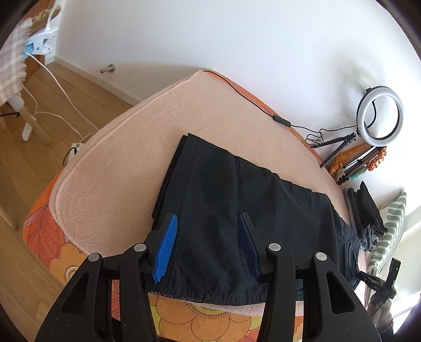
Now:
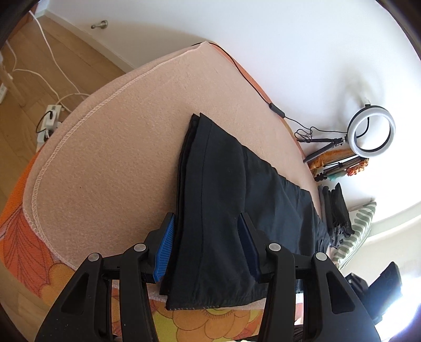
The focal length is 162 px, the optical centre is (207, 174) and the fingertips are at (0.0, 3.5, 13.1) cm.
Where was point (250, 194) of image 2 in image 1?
[244, 198]
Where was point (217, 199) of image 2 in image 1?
[201, 201]
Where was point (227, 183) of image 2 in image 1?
[213, 188]
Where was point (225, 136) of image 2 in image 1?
[214, 150]
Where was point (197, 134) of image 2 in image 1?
[183, 150]
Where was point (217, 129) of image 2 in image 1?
[206, 144]
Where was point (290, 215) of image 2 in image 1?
[300, 217]
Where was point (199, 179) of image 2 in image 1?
[183, 185]
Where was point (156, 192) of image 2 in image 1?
[147, 196]
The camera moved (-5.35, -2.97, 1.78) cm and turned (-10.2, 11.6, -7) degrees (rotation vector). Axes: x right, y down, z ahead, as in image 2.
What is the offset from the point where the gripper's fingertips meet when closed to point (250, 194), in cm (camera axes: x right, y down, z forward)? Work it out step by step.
In image 1: (244, 198)
Lens distortion: small
With the camera's turn undone = (244, 198) rotated by (10.2, -11.6, 7) degrees = (209, 171)
Shift in x = 209 - 250 = -41 px
Pixels from centre = 209 - 207 = 2 px
Depth = (focal length × move right - pixels from centre × move ahead) / shift = (162 × (-5.35) - 2 × 1.78) / (-41) = (-866.7 - 3.56) / (-41) = -870.26 / (-41) = 21.2 cm
Right of the camera ≈ 5.8 cm
Down from the camera ≈ 2.7 cm
From the fingertips = (right, down, depth) - fingertips = (5.8, 2.7, 21.2) - (0.0, 3.5, 13.1) = (5.8, -0.8, 8.1) cm
Would closing now pinch that exact spot? no
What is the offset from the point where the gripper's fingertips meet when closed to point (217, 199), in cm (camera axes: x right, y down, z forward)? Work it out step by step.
In image 1: (201, 201)
Lens distortion: small
With the camera's turn undone = (201, 201) rotated by (10.2, -11.6, 7) degrees = (166, 169)
Shift in x = 166 - 217 = -51 px
Pixels from centre = 166 - 207 = -41 px
Depth = (focal length × move right - pixels from centre × move ahead) / shift = (162 × (-5.35) - (-41) × 1.78) / (-51) = (-866.7 - (-72.98)) / (-51) = -793.72 / (-51) = 15.6 cm
Right of the camera = (x - centre x) × depth / focal length = (217 - 207) × 15.6 / 162 = 1.0 cm
Down from the camera = (y - centre y) × depth / focal length = (199 - 174) × 15.6 / 162 = 2.4 cm
From the fingertips = (right, down, depth) - fingertips = (1.0, 2.4, 15.6) - (0.0, 3.5, 13.1) = (1.0, -1.1, 2.5) cm
Would closing now pinch that exact spot? no
